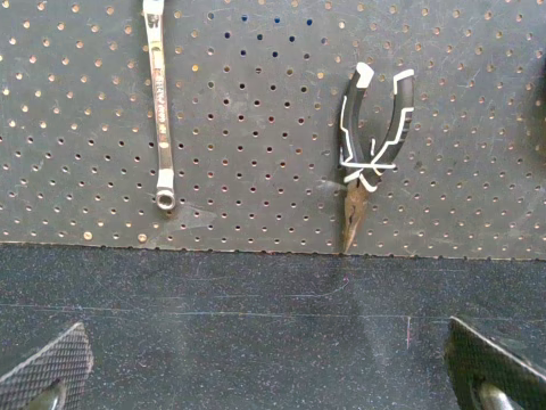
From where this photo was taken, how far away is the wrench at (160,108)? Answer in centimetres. approximately 29.6 cm
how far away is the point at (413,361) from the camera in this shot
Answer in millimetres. approximately 271 mm
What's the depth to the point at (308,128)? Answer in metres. approximately 0.322 m
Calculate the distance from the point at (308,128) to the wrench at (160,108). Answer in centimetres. approximately 12.5 cm
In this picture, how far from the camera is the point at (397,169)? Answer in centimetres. approximately 34.2 cm
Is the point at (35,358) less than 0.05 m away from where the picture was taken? no
